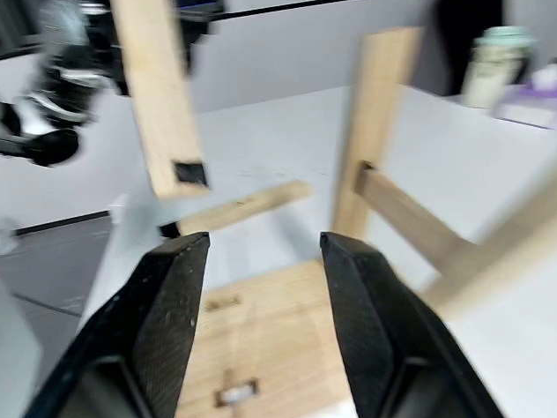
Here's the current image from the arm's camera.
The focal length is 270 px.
the spot at (350, 188) behind the spot at (164, 346) (depth): 16 centimetres
the spot at (487, 117) depth value: 58 centimetres
distance camera to the spot at (172, 272): 7 centimetres
nearer to lens (the spot at (194, 388) / the spot at (469, 90)): the spot at (194, 388)
the spot at (200, 213) camera range: 40 centimetres
